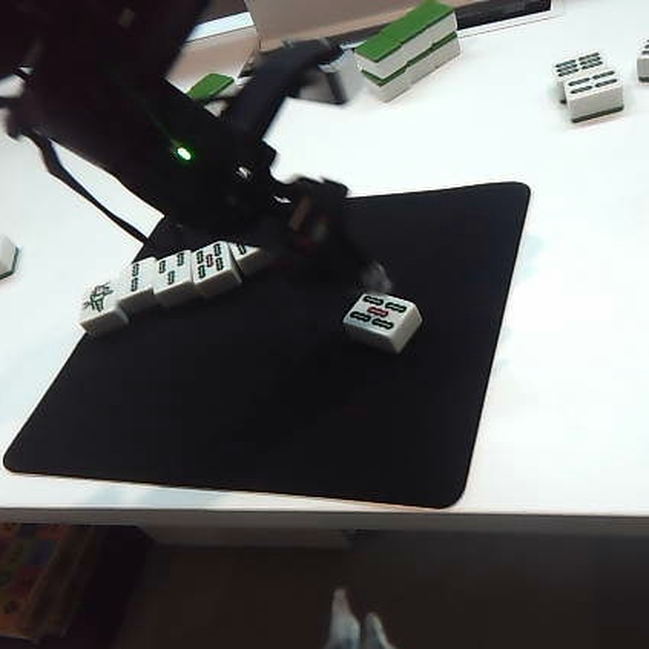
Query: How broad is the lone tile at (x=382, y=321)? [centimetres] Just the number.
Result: 5.0
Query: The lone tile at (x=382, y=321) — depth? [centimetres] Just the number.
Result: 47.3
